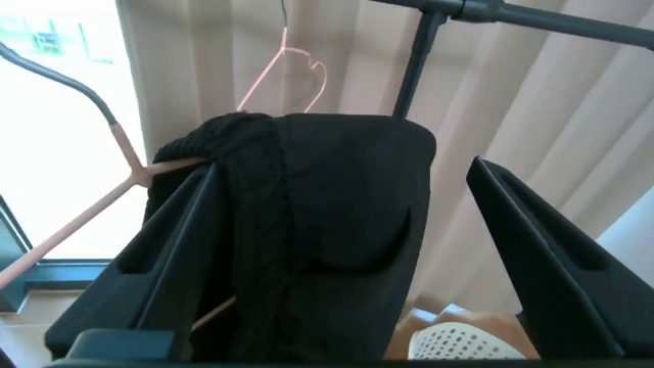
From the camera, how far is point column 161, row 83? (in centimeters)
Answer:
59.4
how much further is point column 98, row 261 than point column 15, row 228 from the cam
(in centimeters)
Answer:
19.7
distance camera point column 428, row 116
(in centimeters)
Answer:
71.0
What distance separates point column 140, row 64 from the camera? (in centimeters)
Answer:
56.6
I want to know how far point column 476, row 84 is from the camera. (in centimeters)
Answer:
66.4
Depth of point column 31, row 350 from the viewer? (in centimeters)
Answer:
104.7
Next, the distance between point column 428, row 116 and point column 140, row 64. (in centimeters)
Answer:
57.3
